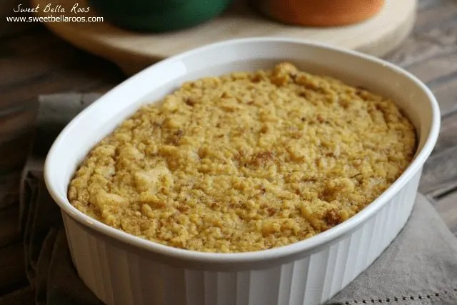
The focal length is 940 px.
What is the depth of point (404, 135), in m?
0.640
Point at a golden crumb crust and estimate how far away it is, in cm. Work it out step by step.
Pixel: (245, 162)
Edges: (68, 193), (413, 133)
Apparent span = sqrt((413 - 68)^2 + (193 - 133)^2) = 350 px
True span ≈ 22.7 cm
Depth = focal length * true span / apparent span = 940 * 22.7 / 350 = 61.0 cm
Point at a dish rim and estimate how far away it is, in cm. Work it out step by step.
Pixel: (252, 254)
Edges: (58, 203), (435, 140)
Apparent span = sqrt((435 - 58)^2 + (203 - 140)^2) = 382 px
True span ≈ 21.3 cm
Depth = focal length * true span / apparent span = 940 * 21.3 / 382 = 52.4 cm
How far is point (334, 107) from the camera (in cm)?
66.6
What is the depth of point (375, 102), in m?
0.670
